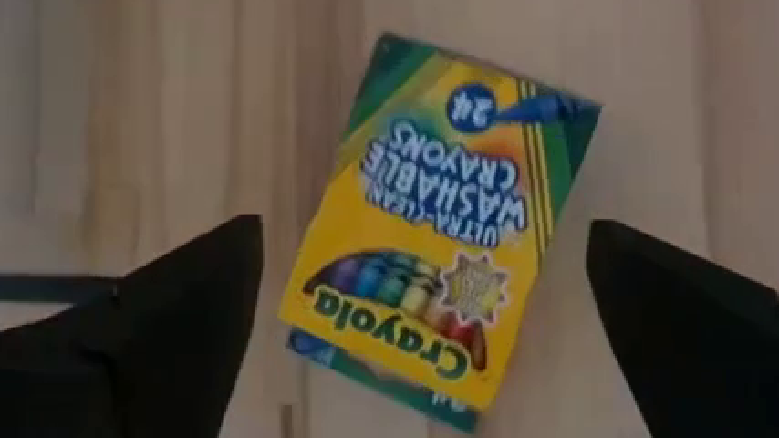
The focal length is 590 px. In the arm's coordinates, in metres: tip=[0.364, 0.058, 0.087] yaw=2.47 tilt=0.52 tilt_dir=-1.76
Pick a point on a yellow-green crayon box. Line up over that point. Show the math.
Yellow-green crayon box: at (444, 225)
Going straight down, the gripper lands at: (477, 236)
Offset right in the picture ~ -0.010 m
Offset up in the picture ~ 0.003 m
Picture right, in the arm's axes = (cos(yaw), sin(yaw)) = (cos(2.47), sin(2.47)) = (-0.783, 0.622)
Picture up, in the arm's axes = (-sin(yaw), cos(yaw)) = (-0.622, -0.783)
Move = offset right * picture right + offset up * picture up = -0.010 * (-0.783, 0.622) + 0.003 * (-0.622, -0.783) = (0.006, -0.009) m
Target = tip + move = (0.364, 0.058) + (0.006, -0.009) = (0.370, 0.049) m
Distance to move = sqrt(0.006**2 + (-0.009)**2) = 0.011 m
Lined up before the move (within 0.02 m)? 0.011 < 0.02, so yes
